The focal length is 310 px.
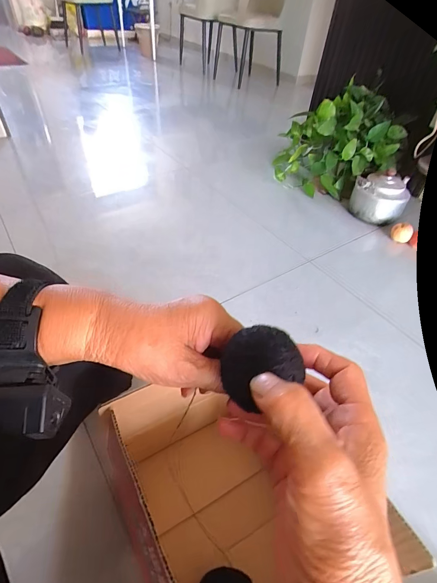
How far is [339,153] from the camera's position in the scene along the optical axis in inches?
51.99

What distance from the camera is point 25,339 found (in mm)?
210

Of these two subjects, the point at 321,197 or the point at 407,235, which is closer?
the point at 407,235

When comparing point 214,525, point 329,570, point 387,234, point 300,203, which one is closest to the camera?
point 329,570

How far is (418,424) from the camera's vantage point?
0.66 meters

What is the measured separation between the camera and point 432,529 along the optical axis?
0.56m

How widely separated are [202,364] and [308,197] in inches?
53.26

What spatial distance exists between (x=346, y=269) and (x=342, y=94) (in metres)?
0.88

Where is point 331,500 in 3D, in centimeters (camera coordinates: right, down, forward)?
(4.8, 8.9, 13.3)

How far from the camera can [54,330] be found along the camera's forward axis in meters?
0.21

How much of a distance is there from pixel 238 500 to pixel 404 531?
29.1cm

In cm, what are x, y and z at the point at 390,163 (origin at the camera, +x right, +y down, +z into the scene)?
(71.2, -52.9, 129.6)

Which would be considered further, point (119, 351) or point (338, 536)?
point (119, 351)

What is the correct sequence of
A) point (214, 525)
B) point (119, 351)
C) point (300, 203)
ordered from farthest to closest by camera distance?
point (300, 203) > point (214, 525) > point (119, 351)

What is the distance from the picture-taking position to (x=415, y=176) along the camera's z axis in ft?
4.44

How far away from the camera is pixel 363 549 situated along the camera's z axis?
127mm

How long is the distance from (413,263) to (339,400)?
3.530ft

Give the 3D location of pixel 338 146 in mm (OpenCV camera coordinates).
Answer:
(504, -608, 1311)

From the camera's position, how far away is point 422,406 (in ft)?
2.23

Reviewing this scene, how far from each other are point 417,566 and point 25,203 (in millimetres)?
2232

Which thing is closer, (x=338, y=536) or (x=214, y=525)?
(x=338, y=536)

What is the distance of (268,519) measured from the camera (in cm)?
53.3

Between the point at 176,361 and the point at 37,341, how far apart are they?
9.6 centimetres
